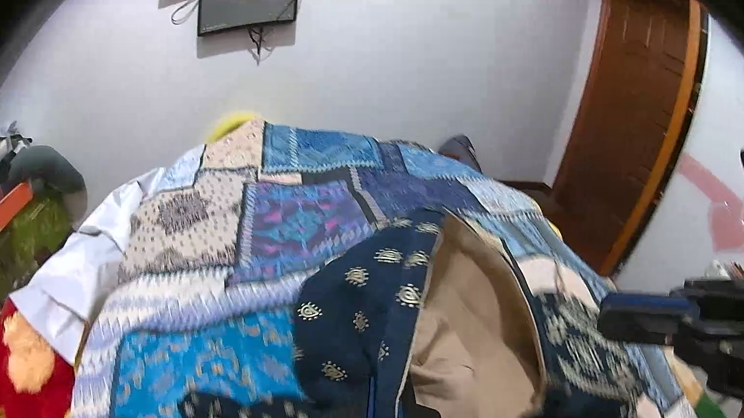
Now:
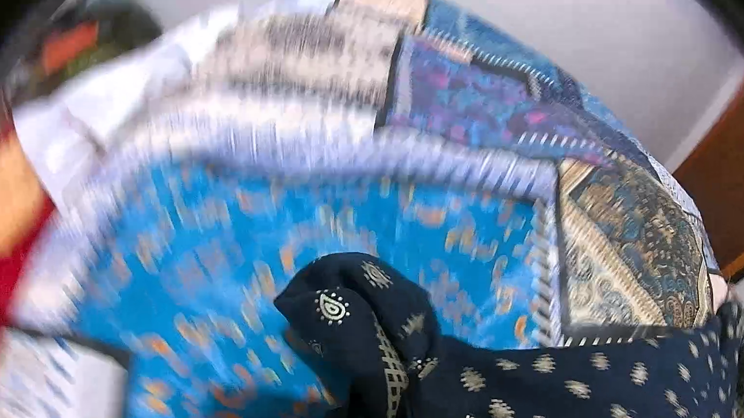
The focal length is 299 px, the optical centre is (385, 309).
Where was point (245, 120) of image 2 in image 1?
[163, 298]
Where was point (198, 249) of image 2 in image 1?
[159, 375]
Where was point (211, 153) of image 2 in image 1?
[151, 324]
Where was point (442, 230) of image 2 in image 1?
[260, 336]
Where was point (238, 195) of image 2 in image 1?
[169, 344]
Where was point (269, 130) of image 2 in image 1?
[175, 303]
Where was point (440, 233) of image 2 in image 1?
[260, 338]
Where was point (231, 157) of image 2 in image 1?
[161, 324]
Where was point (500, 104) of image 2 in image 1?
[316, 217]
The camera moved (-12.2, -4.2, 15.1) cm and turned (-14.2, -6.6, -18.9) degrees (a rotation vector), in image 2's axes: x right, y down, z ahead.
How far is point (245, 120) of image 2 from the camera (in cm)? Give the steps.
Same point in image 1: (163, 298)
Lens distortion: too large to triangulate
Depth by eye ≈ 16.7 cm
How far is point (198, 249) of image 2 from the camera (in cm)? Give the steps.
Same point in image 1: (159, 375)
Lens distortion: too large to triangulate
Depth by eye ≈ 12.7 cm
